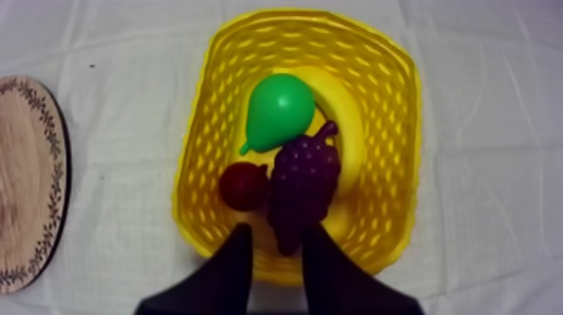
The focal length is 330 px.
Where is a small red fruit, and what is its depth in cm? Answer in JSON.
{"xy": [243, 187], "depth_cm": 28.6}
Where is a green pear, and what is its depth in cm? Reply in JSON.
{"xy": [278, 111], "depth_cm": 28.9}
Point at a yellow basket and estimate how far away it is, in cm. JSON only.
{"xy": [395, 68], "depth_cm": 27.9}
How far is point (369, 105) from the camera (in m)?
0.34
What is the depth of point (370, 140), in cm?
32.2
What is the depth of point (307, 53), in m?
0.31
